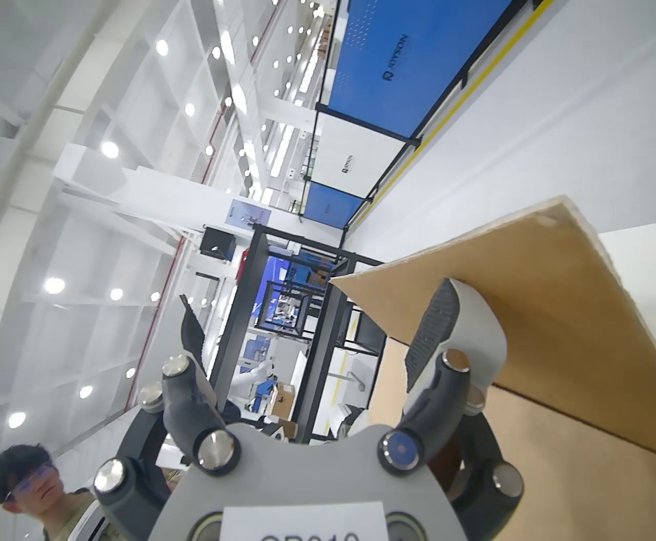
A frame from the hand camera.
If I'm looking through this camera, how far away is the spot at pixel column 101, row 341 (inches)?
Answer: I'd estimate 185.2 in.
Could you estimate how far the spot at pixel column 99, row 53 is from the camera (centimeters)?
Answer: The depth is 311.7 cm.
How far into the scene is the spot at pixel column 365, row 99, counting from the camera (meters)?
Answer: Maybe 2.219 m.
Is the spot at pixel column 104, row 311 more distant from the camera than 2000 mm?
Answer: Yep
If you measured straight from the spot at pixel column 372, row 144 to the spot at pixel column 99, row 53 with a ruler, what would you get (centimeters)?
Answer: About 402.3 cm apart.
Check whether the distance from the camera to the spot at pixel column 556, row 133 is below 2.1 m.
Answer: Yep
